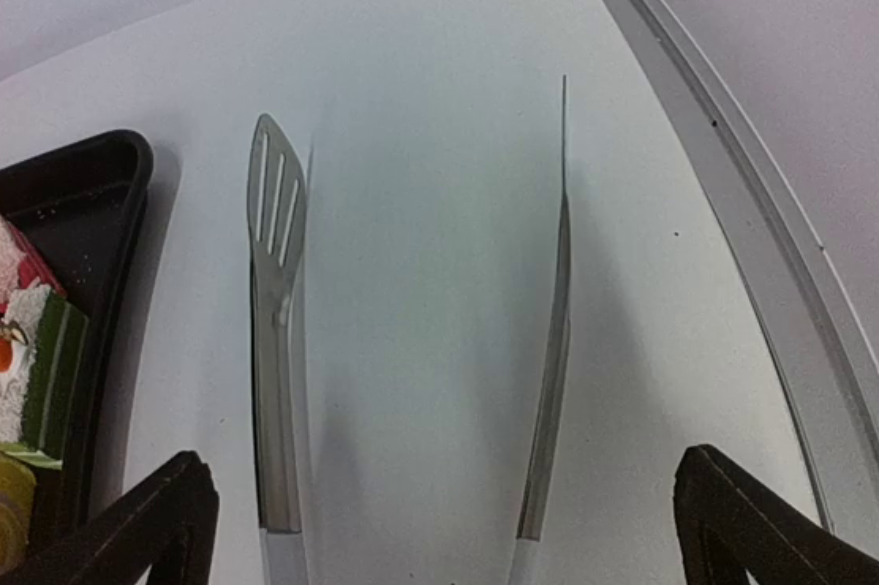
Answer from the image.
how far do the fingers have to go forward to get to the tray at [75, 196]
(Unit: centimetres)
17.3 centimetres
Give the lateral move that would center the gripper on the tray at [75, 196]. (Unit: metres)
0.205 metres left
